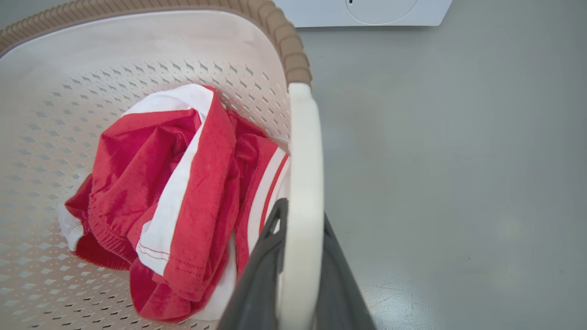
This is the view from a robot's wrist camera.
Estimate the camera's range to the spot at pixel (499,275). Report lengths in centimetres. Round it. About 17 centimetres.
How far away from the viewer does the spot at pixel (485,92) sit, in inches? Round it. About 8 inches.
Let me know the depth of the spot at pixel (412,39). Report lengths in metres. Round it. About 0.23 metres.
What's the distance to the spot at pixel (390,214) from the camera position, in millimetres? About 204 millimetres.
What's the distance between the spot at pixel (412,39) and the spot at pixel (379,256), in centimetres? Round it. About 22 centimetres.
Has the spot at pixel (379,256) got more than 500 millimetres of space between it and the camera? Nope.
